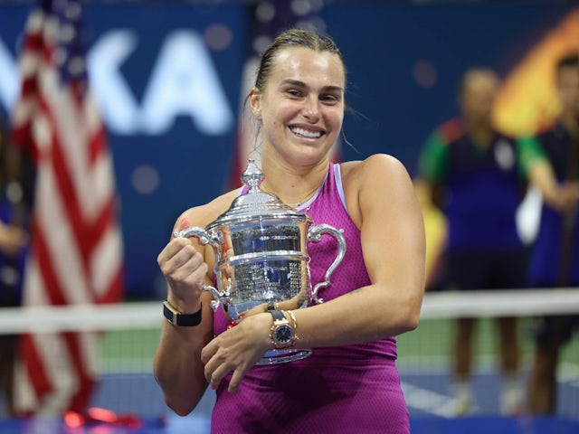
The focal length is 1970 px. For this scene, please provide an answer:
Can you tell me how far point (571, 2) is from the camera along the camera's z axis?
21187mm

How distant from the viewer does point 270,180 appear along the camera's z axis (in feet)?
13.9

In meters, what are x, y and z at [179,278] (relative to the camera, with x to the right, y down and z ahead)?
(-0.20, 0.11, 3.64)

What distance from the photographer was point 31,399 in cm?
1109

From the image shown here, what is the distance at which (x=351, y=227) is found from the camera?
3895 millimetres

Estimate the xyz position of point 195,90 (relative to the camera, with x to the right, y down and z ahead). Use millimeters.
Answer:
(-983, -1324, 20687)

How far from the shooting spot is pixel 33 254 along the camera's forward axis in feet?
37.9

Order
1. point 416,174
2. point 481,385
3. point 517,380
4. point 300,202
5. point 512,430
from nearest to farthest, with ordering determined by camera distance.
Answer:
point 300,202 < point 512,430 < point 517,380 < point 481,385 < point 416,174

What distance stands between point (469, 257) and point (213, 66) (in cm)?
926

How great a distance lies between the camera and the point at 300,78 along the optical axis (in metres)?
3.90

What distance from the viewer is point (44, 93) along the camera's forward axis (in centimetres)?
1190

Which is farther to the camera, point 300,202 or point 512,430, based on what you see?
point 512,430

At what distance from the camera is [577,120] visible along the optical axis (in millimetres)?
11680

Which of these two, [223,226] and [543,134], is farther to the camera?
[543,134]

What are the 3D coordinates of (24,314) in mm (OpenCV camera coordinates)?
(-1334, 490, 9937)

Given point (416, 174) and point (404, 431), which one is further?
point (416, 174)

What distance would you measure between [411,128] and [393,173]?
17.3m

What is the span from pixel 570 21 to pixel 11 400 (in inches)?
441

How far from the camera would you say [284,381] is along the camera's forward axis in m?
3.83

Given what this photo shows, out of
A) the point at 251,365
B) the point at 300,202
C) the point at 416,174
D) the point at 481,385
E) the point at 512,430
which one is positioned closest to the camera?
the point at 251,365

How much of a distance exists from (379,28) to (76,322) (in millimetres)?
11675

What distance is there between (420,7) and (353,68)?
4.56 feet

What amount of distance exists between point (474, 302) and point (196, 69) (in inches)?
425
